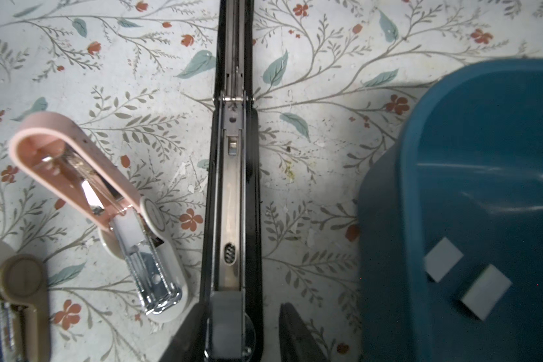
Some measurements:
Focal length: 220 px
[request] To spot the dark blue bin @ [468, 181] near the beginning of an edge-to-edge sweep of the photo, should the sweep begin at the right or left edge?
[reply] right
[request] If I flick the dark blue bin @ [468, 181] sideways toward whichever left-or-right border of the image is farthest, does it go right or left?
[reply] left
